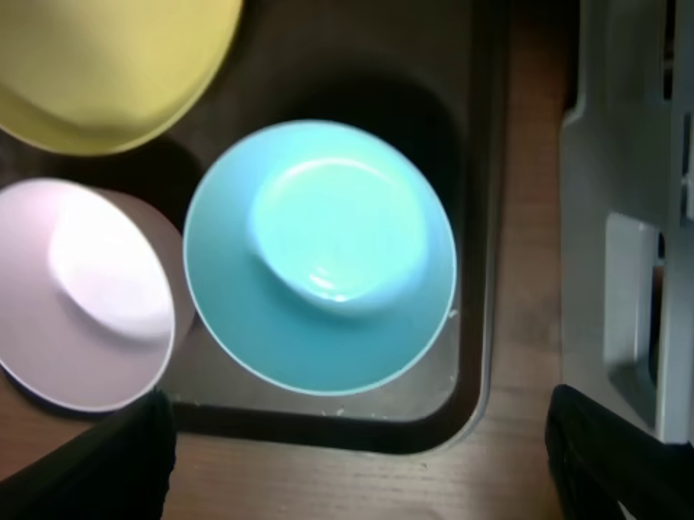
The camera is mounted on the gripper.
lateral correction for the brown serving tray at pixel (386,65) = right
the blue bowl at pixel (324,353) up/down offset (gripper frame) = down by 3 inches
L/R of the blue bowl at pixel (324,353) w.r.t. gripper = left
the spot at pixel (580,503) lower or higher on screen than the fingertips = lower
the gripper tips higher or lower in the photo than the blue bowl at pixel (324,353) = lower
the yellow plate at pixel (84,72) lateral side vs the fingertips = left
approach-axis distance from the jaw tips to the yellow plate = 8 inches
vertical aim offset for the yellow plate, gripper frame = up by 2 inches
